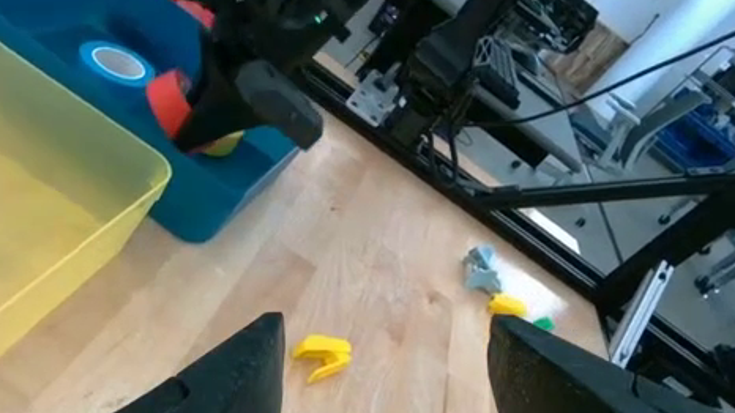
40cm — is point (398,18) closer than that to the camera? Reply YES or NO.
NO
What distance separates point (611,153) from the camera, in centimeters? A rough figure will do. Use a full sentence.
From the viewpoint of this photo, point (611,153) is 354cm away.
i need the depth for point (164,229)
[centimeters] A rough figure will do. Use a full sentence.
Point (164,229) has a depth from the camera of 36cm.
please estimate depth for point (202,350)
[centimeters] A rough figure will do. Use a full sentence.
Seen from the camera, point (202,350) lies at a depth of 31cm.
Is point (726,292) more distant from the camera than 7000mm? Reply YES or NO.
NO
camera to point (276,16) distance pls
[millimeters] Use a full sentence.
Looking through the camera, point (276,16) is about 323mm away.
